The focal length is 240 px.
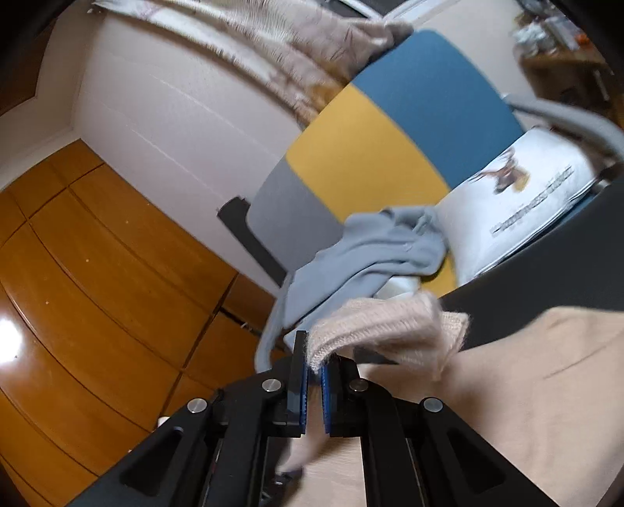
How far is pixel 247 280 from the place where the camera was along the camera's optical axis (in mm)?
1602

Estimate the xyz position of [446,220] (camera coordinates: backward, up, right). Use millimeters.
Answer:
(-561, 144, 361)

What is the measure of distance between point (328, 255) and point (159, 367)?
0.952 m

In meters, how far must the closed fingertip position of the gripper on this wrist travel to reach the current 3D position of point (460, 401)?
0.184

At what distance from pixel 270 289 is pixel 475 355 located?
59.78 inches

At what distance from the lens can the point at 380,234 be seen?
2.212 ft

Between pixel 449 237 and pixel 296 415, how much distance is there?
0.626 meters

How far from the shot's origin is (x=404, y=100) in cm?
54.9

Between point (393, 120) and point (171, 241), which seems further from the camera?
point (171, 241)

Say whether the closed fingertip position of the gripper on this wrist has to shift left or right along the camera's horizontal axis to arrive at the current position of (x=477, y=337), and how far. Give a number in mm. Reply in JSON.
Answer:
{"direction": "right", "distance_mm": 198}

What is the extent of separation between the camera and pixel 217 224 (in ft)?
4.464

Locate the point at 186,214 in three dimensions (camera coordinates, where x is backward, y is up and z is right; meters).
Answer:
(-1.351, 0.381, -0.809)

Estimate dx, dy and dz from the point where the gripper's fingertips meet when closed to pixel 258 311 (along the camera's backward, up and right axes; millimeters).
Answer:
(-1371, -207, -348)

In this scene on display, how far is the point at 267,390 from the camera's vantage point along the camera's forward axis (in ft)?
0.241

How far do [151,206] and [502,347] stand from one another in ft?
5.879

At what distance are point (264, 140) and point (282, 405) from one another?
1.145 m

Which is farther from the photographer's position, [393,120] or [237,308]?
[237,308]

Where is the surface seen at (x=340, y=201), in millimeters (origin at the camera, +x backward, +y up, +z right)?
(-813, 256, 98)

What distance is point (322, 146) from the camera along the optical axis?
736 millimetres

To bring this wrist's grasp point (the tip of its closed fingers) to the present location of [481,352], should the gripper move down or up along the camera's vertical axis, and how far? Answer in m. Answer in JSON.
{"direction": "down", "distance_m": 0.048}

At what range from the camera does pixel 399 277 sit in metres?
0.617

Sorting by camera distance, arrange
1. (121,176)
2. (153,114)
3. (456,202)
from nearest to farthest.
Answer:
(456,202), (153,114), (121,176)

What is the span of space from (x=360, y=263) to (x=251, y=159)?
78.4 centimetres

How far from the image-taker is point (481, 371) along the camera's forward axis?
7.35 inches

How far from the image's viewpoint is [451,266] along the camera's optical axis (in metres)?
0.568

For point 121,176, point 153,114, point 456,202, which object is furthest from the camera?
point 121,176

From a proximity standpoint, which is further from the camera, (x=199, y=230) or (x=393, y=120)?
(x=199, y=230)
